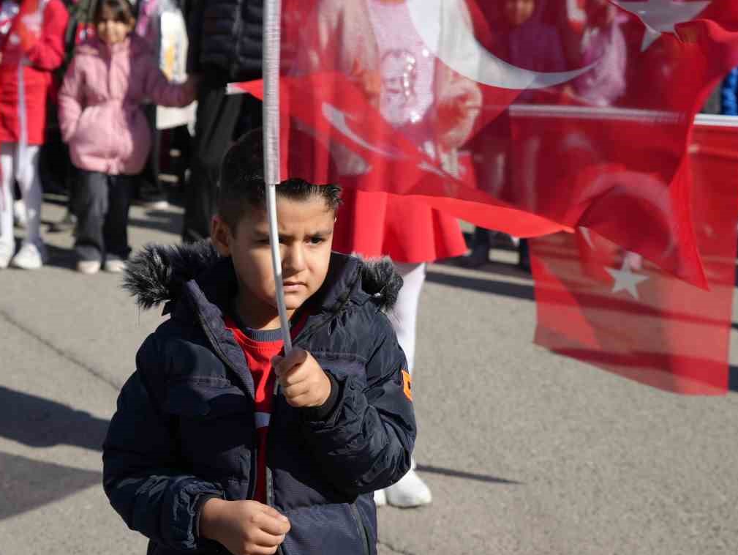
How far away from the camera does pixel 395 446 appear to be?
101 inches

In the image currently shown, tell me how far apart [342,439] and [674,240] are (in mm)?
850

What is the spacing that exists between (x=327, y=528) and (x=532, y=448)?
300 centimetres

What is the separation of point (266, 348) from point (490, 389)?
3687 millimetres

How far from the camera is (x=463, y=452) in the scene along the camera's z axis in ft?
17.8

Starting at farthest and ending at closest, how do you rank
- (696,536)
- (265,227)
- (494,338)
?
(494,338)
(696,536)
(265,227)

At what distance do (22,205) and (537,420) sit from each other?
4.32 m

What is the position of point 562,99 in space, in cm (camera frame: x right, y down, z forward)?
(38, -35, 286)

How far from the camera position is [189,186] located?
751 cm

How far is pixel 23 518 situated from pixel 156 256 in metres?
2.28

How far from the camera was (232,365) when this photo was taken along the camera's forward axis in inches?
98.6

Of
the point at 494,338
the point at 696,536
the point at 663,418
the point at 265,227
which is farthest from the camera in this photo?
the point at 494,338

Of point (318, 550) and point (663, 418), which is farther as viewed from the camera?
point (663, 418)

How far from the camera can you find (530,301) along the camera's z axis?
25.5ft

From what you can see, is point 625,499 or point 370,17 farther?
point 625,499

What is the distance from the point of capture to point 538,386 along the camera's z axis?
20.4 feet

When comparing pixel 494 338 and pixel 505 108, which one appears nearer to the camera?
pixel 505 108

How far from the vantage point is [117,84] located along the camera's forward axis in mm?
7924

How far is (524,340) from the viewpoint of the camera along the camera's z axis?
6.98m

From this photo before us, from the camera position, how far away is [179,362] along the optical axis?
2.52 m

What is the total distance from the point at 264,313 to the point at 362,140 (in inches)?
14.5

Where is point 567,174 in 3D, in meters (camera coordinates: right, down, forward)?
(0.39, -0.20, 2.86)

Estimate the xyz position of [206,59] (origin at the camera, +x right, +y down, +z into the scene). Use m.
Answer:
(-0.79, -1.06, 6.95)
